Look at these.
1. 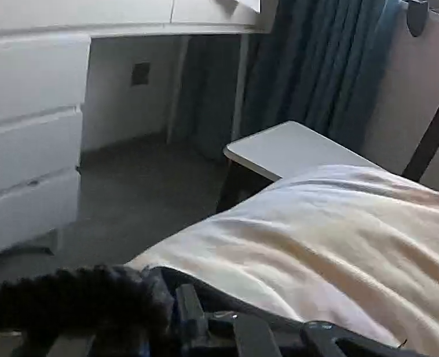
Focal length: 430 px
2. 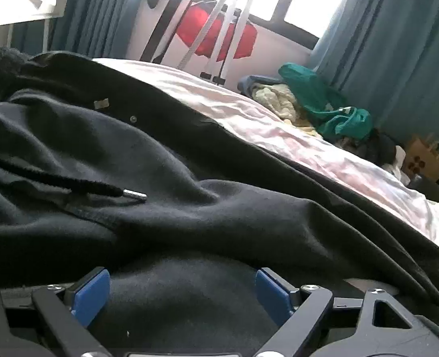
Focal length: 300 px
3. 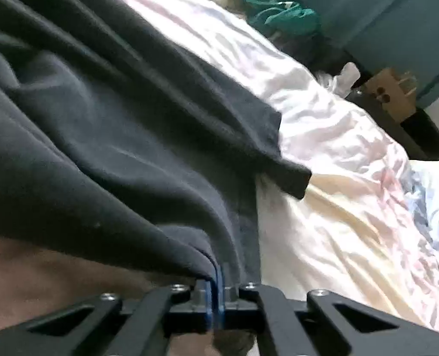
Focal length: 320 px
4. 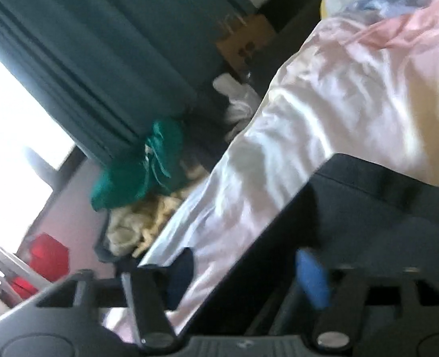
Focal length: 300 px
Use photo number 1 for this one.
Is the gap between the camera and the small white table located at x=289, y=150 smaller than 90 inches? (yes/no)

Yes

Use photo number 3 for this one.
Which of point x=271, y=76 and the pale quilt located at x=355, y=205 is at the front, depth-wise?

pale quilt located at x=355, y=205

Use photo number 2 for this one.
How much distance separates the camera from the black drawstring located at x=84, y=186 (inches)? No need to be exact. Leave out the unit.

9

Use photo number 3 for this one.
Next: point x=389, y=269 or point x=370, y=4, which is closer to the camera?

point x=389, y=269

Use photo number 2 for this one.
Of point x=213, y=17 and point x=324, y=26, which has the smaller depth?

point x=213, y=17

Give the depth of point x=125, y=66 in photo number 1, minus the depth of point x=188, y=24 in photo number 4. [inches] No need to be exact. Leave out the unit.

10

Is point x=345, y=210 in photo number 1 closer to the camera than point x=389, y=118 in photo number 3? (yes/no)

Yes

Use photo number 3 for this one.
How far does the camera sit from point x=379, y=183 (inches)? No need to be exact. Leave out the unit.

22

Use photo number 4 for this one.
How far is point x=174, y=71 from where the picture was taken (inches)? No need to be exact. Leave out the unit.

56

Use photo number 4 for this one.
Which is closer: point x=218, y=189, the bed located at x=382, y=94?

bed located at x=382, y=94

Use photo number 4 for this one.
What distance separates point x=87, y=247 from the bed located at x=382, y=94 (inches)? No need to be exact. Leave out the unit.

59

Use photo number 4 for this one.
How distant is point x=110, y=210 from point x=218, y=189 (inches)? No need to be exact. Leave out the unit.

41

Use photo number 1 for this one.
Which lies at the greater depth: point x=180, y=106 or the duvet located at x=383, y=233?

point x=180, y=106

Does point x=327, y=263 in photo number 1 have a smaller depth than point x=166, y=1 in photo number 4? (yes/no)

Yes

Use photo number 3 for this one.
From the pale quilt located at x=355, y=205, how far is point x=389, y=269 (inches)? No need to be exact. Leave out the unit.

5

